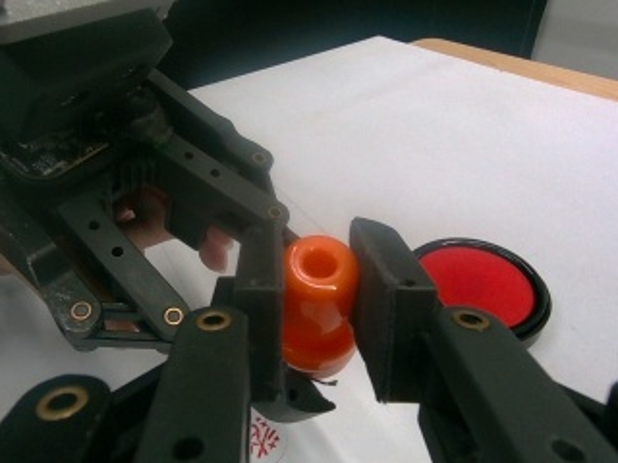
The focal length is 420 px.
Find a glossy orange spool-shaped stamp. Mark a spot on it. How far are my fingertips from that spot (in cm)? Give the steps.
Where the fingertips would meet: pixel (312, 263), depth ≈ 11.2 cm
Glossy orange spool-shaped stamp: pixel (321, 261), depth ≈ 8.7 cm
Forward = object depth − fingertip depth = 8.7 − 11.2 = -2.5 cm
Right of the fingertips ≈ 0.0 cm
Down from the fingertips ≈ -0.2 cm
Straight-line distance = √(forward² + right² + down²) = √((-2.5)² + 0.0² + (-0.2)²) = 2.5 cm
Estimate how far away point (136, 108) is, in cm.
12.2
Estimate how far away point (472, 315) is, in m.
0.068
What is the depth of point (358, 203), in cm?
28.4
